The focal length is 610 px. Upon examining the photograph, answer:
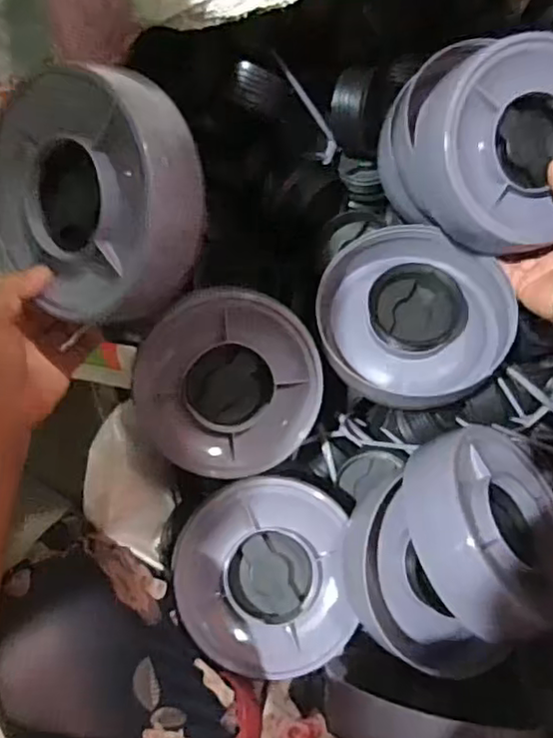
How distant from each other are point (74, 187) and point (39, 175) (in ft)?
0.097

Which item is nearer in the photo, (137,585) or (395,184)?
(137,585)

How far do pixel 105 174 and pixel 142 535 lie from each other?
302 mm

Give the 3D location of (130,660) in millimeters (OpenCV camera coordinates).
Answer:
(-90, 180, 369)

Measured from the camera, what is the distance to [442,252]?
1.732ft

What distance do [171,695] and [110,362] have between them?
0.279 metres

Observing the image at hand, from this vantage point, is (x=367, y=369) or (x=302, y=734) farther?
(x=367, y=369)

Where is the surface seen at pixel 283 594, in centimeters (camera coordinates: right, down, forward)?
(0.6, 18.3, 49.2)

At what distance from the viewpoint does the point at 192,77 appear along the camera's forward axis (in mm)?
512

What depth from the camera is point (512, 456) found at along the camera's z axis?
0.499 meters

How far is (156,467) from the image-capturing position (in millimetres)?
536

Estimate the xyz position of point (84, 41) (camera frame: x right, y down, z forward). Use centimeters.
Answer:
(-14.9, -25.3, 47.9)

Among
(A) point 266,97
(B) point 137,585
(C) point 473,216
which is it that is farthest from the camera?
(A) point 266,97

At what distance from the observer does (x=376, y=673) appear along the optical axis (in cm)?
51.0

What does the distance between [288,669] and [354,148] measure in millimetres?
437

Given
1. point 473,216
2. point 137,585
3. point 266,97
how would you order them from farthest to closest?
point 266,97 → point 473,216 → point 137,585

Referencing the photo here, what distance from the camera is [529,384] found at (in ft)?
1.842

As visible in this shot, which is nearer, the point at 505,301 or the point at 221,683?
the point at 221,683

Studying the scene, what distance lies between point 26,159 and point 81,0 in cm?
16.3

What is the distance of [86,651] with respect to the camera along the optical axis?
0.358 meters

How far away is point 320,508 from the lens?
1.616 ft

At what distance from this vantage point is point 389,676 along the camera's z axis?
0.508 meters

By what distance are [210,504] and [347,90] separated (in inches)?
14.58
